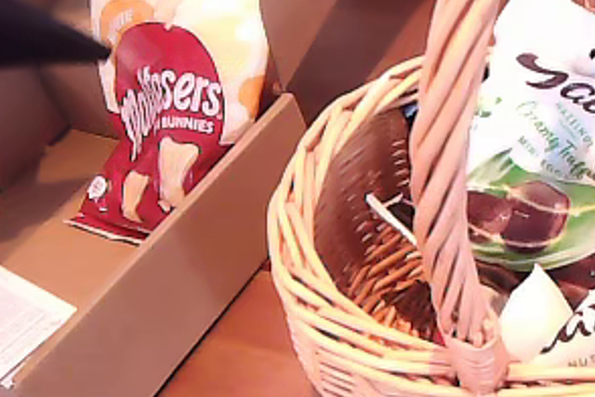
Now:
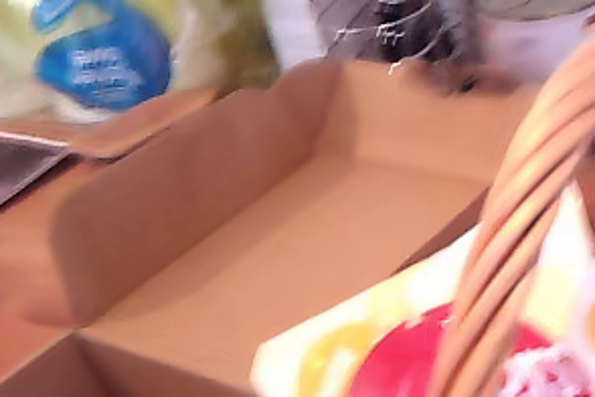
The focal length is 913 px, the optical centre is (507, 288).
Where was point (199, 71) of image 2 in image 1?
out of view
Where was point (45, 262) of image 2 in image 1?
hidden
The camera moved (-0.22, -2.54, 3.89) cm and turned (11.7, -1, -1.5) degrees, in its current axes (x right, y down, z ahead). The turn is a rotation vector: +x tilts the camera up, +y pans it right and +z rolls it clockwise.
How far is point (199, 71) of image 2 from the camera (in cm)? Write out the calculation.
In image 1: out of view, so can't triangulate
Depth by eye ≈ 76.5 cm
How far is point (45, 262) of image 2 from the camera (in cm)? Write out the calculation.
In image 1: hidden, so can't triangulate
Depth by eye ≈ 65.8 cm
